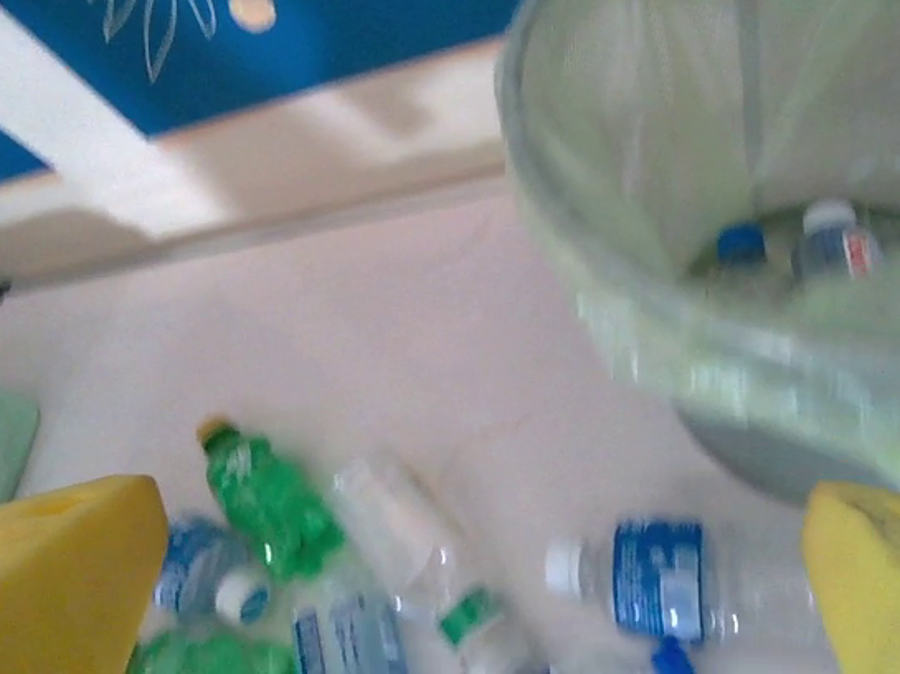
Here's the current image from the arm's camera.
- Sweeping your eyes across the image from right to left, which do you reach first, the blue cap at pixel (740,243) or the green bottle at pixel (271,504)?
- The blue cap.
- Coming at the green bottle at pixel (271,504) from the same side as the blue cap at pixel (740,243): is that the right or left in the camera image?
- Right.
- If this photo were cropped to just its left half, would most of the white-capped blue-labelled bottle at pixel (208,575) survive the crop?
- Yes.
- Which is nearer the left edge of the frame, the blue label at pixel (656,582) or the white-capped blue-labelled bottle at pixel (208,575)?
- The white-capped blue-labelled bottle.
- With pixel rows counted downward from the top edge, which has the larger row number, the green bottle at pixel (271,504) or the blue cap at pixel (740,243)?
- The green bottle.
